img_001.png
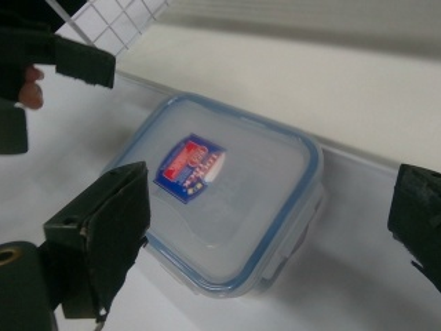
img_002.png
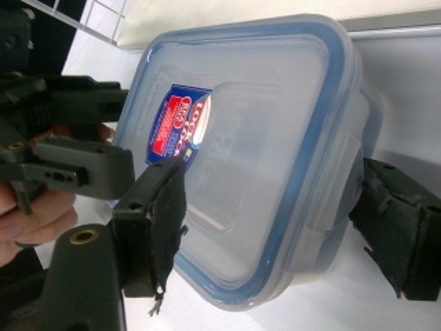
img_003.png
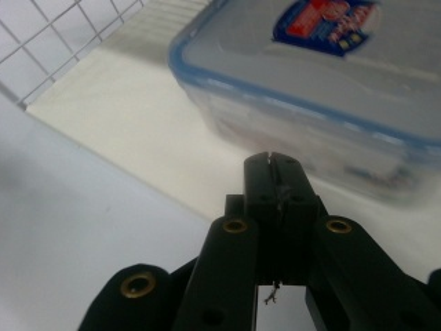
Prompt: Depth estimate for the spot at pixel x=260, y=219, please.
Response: Approximately 78 millimetres.

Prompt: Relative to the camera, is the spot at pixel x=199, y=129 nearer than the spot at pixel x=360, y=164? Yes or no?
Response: no

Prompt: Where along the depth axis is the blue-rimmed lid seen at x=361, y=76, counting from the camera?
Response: Around 98 millimetres.

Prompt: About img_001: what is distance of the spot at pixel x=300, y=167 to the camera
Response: Close to 143 millimetres.

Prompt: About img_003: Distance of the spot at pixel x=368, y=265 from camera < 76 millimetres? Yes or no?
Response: yes

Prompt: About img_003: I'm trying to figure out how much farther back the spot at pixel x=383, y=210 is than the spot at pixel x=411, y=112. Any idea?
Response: 37 millimetres, approximately.

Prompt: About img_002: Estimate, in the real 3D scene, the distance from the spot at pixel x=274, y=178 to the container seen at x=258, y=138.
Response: Just about 12 millimetres.

